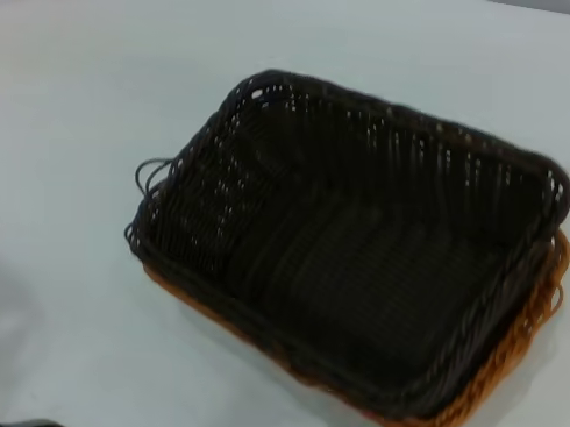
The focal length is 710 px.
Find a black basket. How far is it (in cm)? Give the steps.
Location: (365, 257)
Edges: (208, 121), (509, 325)
Span in the image = √((509 - 208)² + (325 - 121)²) = 364 px
Actual span ≈ 29.8 cm
Depth = focal length · actual span / span in the image = 710 · 29.8 / 364 = 58.1 cm
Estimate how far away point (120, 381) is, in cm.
64.9
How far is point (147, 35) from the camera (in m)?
0.85
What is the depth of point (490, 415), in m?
0.55
